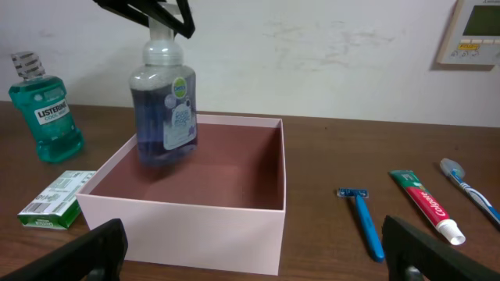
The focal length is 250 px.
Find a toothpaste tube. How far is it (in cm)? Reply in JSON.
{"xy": [405, 178], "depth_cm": 39.1}
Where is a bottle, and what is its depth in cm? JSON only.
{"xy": [37, 94], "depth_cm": 38.5}
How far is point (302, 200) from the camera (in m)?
0.361
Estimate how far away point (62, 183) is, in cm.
34.3
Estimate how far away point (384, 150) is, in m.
0.490
